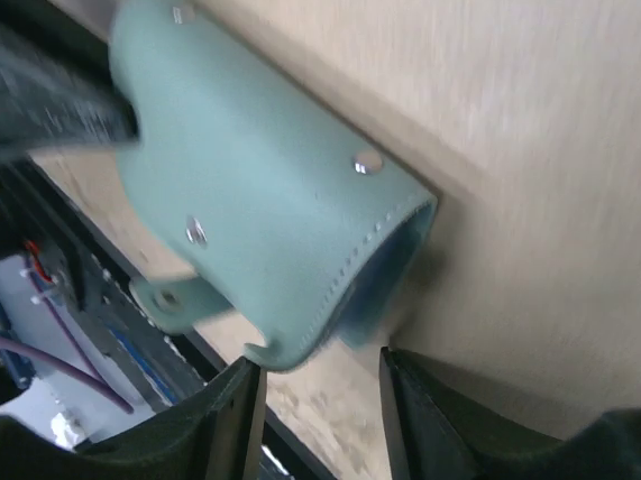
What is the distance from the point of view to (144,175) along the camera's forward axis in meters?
0.16

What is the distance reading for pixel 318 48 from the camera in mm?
120

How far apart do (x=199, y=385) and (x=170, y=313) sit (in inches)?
5.88

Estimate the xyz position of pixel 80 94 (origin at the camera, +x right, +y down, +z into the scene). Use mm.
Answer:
(-69, -42, 140)

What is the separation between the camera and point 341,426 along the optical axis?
195 millimetres

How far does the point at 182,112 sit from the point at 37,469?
10.4 centimetres

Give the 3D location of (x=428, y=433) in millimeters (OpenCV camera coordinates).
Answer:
(20, 36, 89)

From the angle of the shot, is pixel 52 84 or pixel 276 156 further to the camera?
pixel 52 84

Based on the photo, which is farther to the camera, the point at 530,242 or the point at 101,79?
the point at 101,79

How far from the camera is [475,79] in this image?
9.5 cm

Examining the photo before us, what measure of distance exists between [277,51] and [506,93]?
65 mm

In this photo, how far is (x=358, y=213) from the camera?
0.336 ft

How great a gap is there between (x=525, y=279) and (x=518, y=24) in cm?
5.2

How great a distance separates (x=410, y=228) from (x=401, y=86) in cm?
3.2

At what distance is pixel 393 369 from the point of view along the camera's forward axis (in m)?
0.13

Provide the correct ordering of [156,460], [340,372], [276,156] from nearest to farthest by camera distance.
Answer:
1. [156,460]
2. [276,156]
3. [340,372]

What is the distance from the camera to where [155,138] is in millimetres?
144

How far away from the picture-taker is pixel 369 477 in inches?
7.76

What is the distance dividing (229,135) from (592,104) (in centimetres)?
7.8

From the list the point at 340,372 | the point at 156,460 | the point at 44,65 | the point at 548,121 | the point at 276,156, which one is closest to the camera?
the point at 156,460

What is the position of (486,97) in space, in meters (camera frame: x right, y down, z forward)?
(0.032, -0.028, 0.095)

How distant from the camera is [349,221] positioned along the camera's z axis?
4.06 inches

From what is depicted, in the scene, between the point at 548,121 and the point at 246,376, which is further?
the point at 246,376
